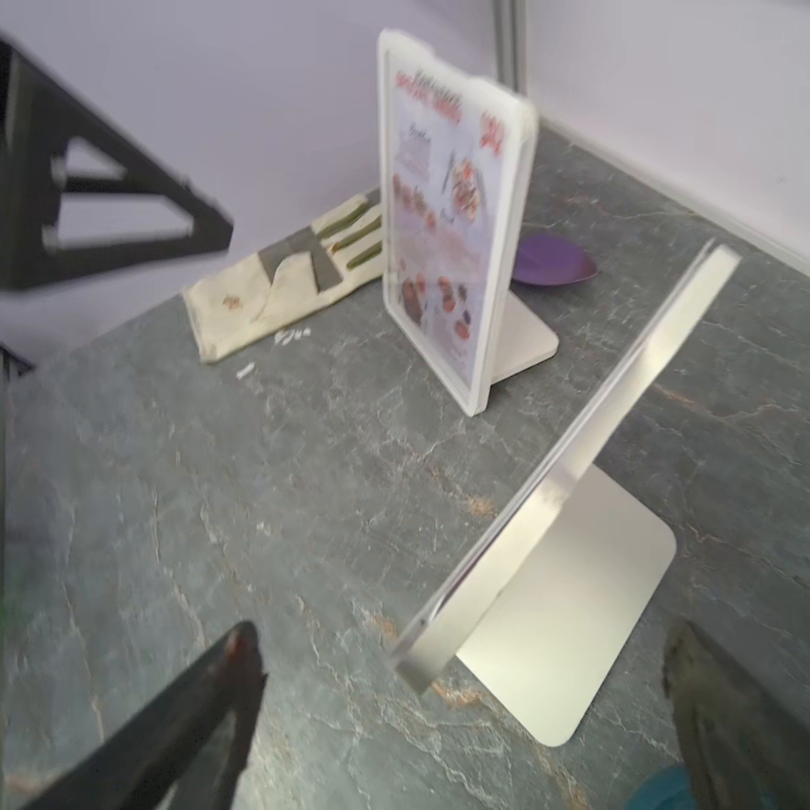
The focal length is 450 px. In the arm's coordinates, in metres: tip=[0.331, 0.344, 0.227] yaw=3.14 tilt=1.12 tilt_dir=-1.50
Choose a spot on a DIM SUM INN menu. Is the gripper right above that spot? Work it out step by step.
DIM SUM INN menu: at (459, 127)
Where the gripper would land: (510, 724)
Offset right in the image ≈ -0.006 m
Offset up in the image ≈ 0.262 m
Image right, in the arm's axes = (cos(yaw), sin(yaw)) = (cos(3.14), sin(3.14)) = (-1.000, 0.002)
Image up, in the arm's axes = (-sin(yaw), cos(yaw)) = (-0.002, -1.000)
Move = offset right × image right + offset up × image up = -0.006 × (-1.000, 0.002) + 0.262 × (-0.002, -1.000) = (0.005, -0.262) m
New position = tip + move = (0.331, 0.344) + (0.005, -0.262) = (0.336, 0.082) m
Distance to move = √(0.005² + (-0.262)²) = 0.262 m
Lined up (within 0.02 m)? 0.262 ≥ 0.02, so no
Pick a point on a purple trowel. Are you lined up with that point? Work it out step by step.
Purple trowel: at (553, 262)
Where the gripper would land: (510, 724)
Offset right in the image ≈ 0.064 m
Offset up in the image ≈ 0.361 m
Image right, in the arm's axes = (cos(yaw), sin(yaw)) = (cos(3.14), sin(3.14)) = (-1.000, 0.002)
Image up, in the arm's axes = (-sin(yaw), cos(yaw)) = (-0.002, -1.000)
Move = offset right × image right + offset up × image up = 0.064 × (-1.000, 0.002) + 0.361 × (-0.002, -1.000) = (-0.065, -0.361) m
New position = tip + move = (0.331, 0.344) + (-0.065, -0.361) = (0.266, -0.017) m
Distance to move = √((-0.065)² + (-0.361)²) = 0.367 m
Lined up (within 0.02 m)? 0.367 ≥ 0.02, so no
